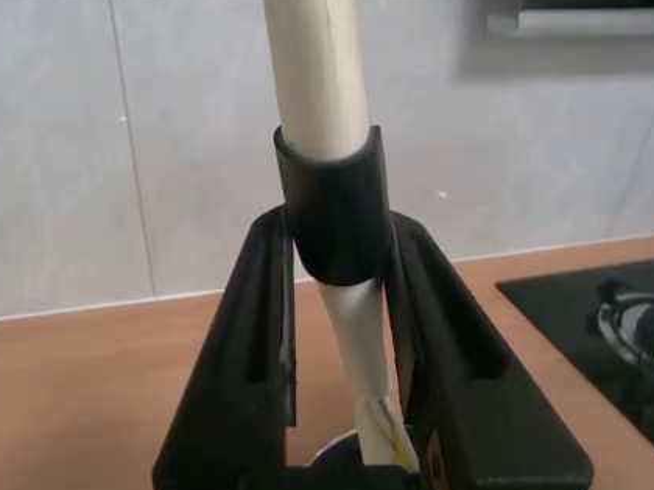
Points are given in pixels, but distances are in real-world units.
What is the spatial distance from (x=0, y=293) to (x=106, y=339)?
0.543 feet

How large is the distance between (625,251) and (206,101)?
0.696 metres

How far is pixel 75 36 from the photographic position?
0.521 metres

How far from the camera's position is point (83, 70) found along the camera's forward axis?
0.540 metres

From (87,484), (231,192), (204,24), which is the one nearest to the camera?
(87,484)

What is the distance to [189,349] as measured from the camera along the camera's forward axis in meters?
0.620

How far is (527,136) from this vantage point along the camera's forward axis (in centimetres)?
72.5

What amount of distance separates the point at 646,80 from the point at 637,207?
23.9cm

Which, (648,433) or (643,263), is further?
(643,263)

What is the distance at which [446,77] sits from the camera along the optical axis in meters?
0.633

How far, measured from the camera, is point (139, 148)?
1.968 feet

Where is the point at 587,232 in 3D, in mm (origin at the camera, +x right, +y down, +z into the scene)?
(441, -21, 869)

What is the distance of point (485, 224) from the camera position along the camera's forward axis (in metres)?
0.802

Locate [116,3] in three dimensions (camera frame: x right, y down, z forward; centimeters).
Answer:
(-22.2, -25.4, 51.7)

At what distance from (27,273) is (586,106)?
792 millimetres

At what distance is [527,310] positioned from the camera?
0.656 metres

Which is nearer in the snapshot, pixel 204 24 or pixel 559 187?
pixel 204 24

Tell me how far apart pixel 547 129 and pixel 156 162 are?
539 mm

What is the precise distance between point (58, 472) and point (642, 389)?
0.600 m

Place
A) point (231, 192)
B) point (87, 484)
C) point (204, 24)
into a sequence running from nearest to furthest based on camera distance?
point (87, 484)
point (204, 24)
point (231, 192)

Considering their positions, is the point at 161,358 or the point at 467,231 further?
the point at 467,231

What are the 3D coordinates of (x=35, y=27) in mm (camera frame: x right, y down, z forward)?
(-304, -227, 506)

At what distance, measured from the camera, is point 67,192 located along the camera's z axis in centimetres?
60.0
